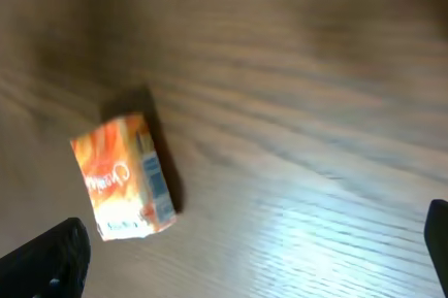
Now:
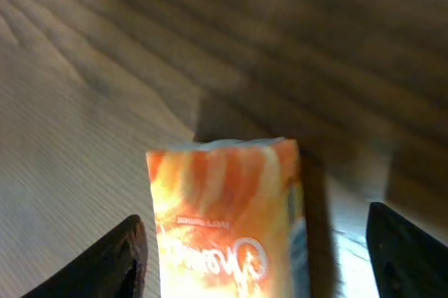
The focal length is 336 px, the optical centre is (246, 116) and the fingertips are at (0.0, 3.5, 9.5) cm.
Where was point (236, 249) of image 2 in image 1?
[115, 170]
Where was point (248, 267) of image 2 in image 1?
[122, 176]
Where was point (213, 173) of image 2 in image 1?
[99, 138]
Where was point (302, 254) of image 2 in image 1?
[157, 169]
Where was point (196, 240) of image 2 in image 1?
[99, 173]
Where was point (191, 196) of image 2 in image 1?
[92, 152]
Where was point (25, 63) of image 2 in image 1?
out of view
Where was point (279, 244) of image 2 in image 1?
[133, 161]
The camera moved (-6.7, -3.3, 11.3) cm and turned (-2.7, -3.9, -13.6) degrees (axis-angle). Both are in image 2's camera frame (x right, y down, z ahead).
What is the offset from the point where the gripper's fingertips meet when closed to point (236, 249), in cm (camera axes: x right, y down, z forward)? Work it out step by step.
Match in image 1: (115, 170)
Lens distortion: small
Without the rotation = (115, 170) rotated by (2.7, 3.9, 13.6) degrees = (134, 124)
Shift in y = 124 - 249 = -125 px
Pixels from centre = 124 - 116 = 8 px
Depth = (focal length · move down - pixels from centre · move ahead) / shift = (336 · (-3.3) - 8 · 11.3) / (-125) = (-1108.8 - 90.4) / (-125) = -1199.2 / (-125) = 9.6 cm
Right of the camera = (x - centre x) · depth / focal length = (236 - 246) · 9.6 / 336 = -0.3 cm
Down from the camera = (y - centre y) · depth / focal length = (249 - 116) · 9.6 / 336 = 3.8 cm
Offset = (right, down, depth) - fingertips = (-0.3, 3.8, 9.6) - (0.0, 3.5, 9.5) = (-0.3, 0.3, 0.1) cm
Would the fingertips close on that exact spot? yes
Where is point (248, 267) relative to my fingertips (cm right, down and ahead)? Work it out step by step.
Match in image 1: (122, 176)
Lens distortion: small
Without the rotation = (122, 176) rotated by (2.7, 3.9, 13.6) degrees = (139, 132)
Shift in y = 132 - 267 = -135 px
Pixels from centre = 132 - 116 = 16 px
Depth = (focal length · move down - pixels from centre · move ahead) / shift = (336 · (-3.3) - 16 · 11.3) / (-135) = (-1108.8 - 180.8) / (-135) = -1289.6 / (-135) = 9.6 cm
Right of the camera = (x - centre x) · depth / focal length = (248 - 246) · 9.6 / 336 = 0.1 cm
Down from the camera = (y - centre y) · depth / focal length = (267 - 116) · 9.6 / 336 = 4.3 cm
Offset = (right, down, depth) - fingertips = (0.1, 4.3, 9.6) - (0.0, 3.5, 9.5) = (0.1, 0.8, 0.1) cm
Would the fingertips close on that exact spot? yes
